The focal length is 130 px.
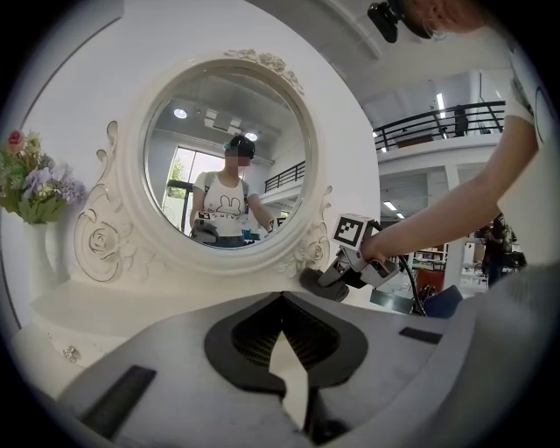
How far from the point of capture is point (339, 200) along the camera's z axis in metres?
0.47

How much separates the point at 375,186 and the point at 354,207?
1.560 feet

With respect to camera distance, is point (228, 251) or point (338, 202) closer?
point (228, 251)

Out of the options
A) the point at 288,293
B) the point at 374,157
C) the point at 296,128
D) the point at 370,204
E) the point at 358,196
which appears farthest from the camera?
the point at 374,157

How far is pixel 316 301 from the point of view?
0.09m

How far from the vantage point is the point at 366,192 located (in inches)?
26.33

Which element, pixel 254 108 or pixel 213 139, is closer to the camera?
pixel 213 139

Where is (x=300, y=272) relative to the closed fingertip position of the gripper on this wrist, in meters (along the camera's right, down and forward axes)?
(0.051, 0.089, 0.263)

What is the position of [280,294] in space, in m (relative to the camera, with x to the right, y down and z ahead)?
(0.000, 0.057, 0.100)

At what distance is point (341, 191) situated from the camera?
1.592 feet

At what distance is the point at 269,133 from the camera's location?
37.5 centimetres

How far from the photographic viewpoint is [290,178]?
40.7 centimetres

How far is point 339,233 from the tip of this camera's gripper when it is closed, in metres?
0.20

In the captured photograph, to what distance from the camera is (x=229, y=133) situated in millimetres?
309

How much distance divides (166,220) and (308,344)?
288 mm

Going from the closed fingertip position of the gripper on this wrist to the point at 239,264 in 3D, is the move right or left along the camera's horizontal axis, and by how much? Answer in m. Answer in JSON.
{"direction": "left", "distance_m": 0.095}

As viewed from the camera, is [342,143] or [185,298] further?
[342,143]

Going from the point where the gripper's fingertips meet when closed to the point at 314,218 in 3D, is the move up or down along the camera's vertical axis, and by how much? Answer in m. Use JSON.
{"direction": "up", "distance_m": 0.072}

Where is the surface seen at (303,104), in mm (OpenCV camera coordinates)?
(81, -426, 369)

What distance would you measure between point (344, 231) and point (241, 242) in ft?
0.76

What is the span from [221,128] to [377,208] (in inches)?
40.23

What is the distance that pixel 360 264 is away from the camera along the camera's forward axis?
8.98 inches

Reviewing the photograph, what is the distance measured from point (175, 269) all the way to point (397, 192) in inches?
194.28

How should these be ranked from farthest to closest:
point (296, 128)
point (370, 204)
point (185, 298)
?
point (370, 204) → point (296, 128) → point (185, 298)

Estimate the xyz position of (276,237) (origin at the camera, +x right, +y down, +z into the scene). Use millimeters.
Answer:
(-9, 33, 333)

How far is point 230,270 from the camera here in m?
0.26

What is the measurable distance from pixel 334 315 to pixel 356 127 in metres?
1.00
